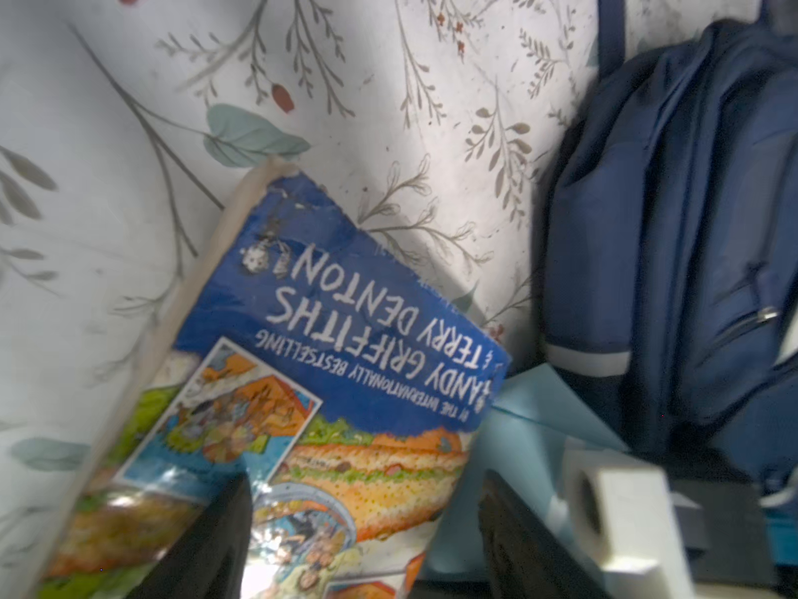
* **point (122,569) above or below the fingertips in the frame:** Below.
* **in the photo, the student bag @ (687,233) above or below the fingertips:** Above.
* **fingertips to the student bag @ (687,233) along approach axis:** 9 cm.
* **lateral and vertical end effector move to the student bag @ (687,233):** Right 16 cm and up 4 cm.
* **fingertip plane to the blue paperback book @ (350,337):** 3 cm.
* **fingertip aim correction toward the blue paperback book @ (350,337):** Left 0 cm and up 3 cm.
